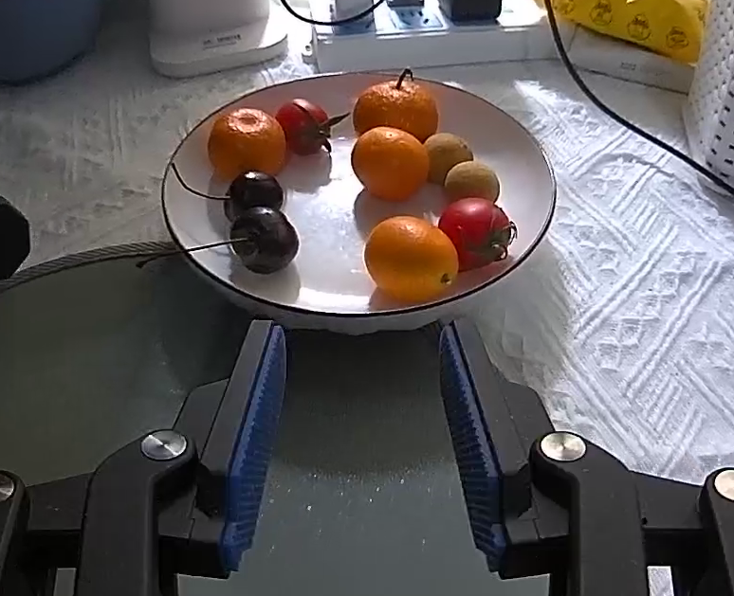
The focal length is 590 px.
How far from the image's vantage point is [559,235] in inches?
10.50

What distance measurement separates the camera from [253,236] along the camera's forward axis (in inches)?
9.14

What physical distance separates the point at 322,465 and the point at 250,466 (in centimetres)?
11.4

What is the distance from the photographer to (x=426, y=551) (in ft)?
0.580

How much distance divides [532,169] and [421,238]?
79 mm

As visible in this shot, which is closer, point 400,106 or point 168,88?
point 400,106

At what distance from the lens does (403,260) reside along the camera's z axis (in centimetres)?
21.8

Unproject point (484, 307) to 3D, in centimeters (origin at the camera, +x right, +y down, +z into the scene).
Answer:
(4.9, 0.5, 24.2)

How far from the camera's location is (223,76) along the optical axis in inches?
14.44

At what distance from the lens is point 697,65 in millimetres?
302

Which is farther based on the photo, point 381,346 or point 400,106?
point 400,106

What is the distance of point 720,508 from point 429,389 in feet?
0.496

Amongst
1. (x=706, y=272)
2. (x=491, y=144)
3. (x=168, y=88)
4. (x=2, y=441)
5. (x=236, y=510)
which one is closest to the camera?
(x=236, y=510)

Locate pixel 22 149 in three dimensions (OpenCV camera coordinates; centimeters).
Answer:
(-21.7, -8.4, 31.2)

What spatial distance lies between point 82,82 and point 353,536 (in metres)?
0.354

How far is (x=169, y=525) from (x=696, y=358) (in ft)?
0.717

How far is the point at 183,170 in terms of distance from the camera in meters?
0.259

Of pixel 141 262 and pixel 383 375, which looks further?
pixel 141 262

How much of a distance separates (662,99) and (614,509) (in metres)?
0.354

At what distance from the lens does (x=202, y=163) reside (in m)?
0.272

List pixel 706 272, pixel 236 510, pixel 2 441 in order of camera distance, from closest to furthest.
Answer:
pixel 236 510
pixel 2 441
pixel 706 272

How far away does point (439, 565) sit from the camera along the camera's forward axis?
0.174 metres

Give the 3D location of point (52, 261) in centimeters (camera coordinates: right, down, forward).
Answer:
(-15.3, -1.2, 25.6)
